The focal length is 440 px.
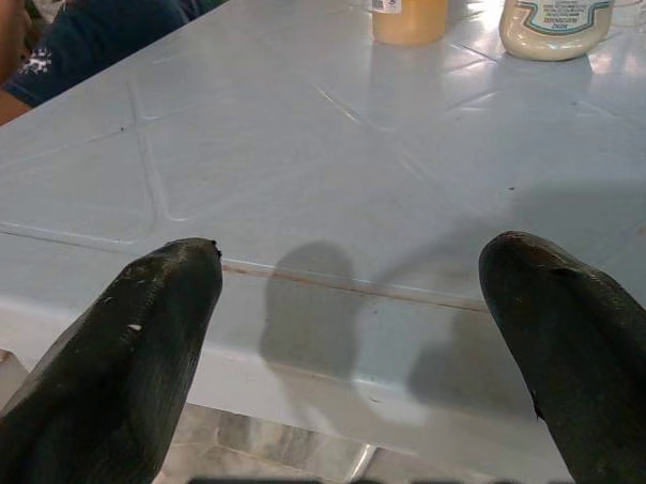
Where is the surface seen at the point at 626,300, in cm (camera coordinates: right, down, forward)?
(4.7, 0.9, 6.8)

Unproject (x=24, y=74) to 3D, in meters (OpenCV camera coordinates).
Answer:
(-0.417, -0.234, 0.611)

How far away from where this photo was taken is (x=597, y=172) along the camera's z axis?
0.18 meters

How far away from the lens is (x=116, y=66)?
14.54 inches

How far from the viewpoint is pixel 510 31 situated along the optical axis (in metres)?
0.27

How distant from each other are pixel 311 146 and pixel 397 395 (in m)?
0.14

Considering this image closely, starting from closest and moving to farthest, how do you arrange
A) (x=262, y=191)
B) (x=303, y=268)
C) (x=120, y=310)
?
(x=120, y=310), (x=303, y=268), (x=262, y=191)

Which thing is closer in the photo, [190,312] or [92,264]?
[190,312]

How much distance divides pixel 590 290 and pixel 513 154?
0.14m

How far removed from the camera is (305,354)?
131mm

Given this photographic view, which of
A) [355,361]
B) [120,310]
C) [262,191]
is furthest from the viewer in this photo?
[262,191]

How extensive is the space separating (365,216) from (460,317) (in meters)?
0.06

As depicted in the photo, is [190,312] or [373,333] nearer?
[190,312]

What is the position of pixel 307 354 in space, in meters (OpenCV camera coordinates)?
(-0.005, 0.033, 0.131)

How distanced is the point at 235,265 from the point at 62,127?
183 mm

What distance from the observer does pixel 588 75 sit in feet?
0.84

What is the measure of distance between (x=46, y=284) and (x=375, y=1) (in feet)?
0.89

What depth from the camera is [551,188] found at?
17.2cm

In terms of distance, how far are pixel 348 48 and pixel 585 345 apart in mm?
306

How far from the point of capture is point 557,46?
25.6cm

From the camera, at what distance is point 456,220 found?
0.16 metres

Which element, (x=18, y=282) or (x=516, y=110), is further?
(x=516, y=110)

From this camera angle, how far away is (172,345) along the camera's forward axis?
76mm
